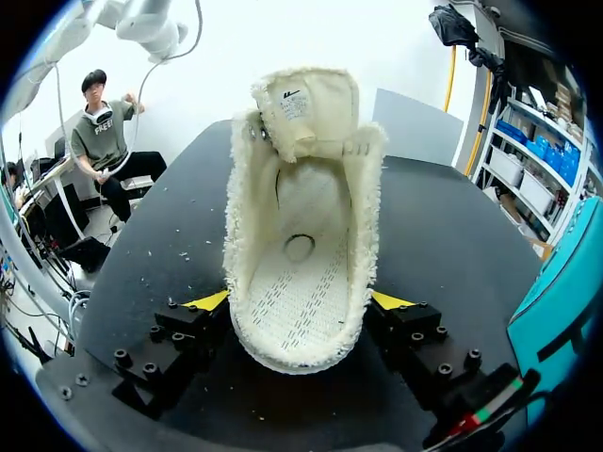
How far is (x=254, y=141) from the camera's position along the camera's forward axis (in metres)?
0.119

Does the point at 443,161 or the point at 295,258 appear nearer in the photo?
the point at 295,258

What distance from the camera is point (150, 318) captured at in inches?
3.81

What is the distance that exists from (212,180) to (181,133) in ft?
4.875

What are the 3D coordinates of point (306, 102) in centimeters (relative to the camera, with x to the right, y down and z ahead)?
(0.3, -9.4, 13.1)

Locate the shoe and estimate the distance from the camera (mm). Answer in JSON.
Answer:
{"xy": [301, 255], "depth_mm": 142}

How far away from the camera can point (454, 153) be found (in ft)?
1.304

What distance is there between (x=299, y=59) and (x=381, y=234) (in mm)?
1480

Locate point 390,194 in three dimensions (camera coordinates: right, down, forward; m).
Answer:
(0.121, -0.041, 0.250)

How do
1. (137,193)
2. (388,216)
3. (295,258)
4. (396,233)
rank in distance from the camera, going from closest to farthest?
(295,258), (396,233), (388,216), (137,193)

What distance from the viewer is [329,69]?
112 mm

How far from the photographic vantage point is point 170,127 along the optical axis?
1200 millimetres

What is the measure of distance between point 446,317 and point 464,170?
233.9cm

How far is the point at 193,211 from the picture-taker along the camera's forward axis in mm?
192

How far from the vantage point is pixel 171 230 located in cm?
16.6

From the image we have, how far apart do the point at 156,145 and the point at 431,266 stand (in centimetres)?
191.0

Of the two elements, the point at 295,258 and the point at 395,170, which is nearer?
the point at 295,258

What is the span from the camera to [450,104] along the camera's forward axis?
1342mm
